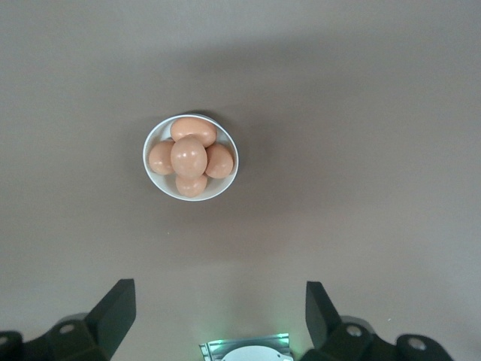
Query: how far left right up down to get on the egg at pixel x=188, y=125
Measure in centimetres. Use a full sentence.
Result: You point straight at the egg at pixel x=188, y=125 after moving 5.2 cm left and 10.4 cm up.
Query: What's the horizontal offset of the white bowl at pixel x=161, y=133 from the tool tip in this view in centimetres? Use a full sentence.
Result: Compared with the fingertips, the white bowl sits off to the side by 9.2 cm left.
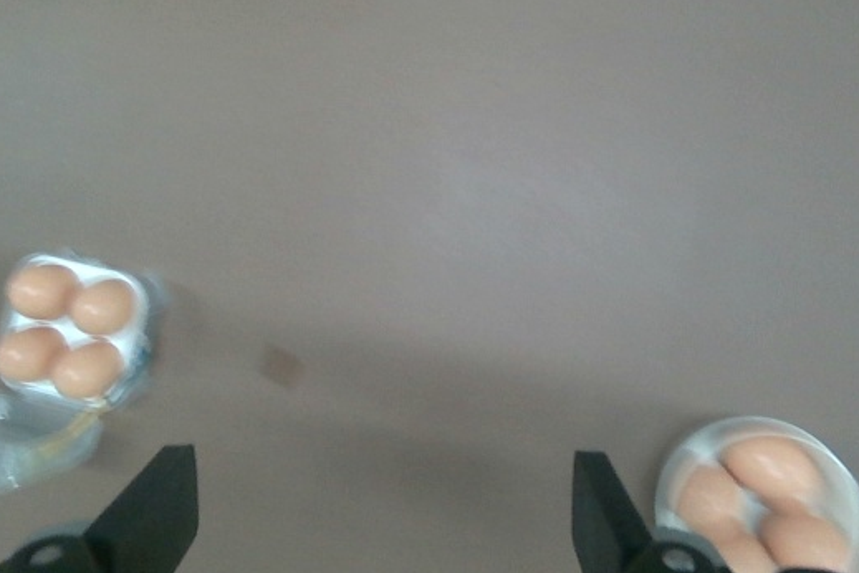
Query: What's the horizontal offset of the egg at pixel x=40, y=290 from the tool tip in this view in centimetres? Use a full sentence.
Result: Compared with the fingertips, the egg at pixel x=40, y=290 sits off to the side by 25.9 cm left.
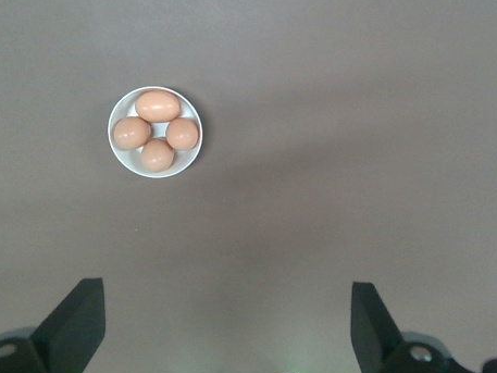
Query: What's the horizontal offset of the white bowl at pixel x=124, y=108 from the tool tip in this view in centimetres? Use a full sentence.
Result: Compared with the fingertips, the white bowl sits off to the side by 16.1 cm left.
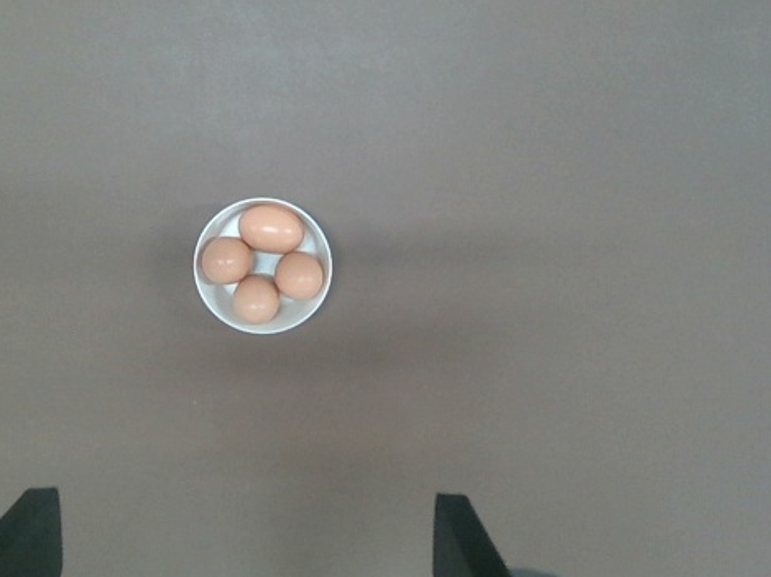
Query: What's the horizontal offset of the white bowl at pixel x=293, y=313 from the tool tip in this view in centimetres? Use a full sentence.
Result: Compared with the fingertips, the white bowl at pixel x=293, y=313 sits off to the side by 1.3 cm right.
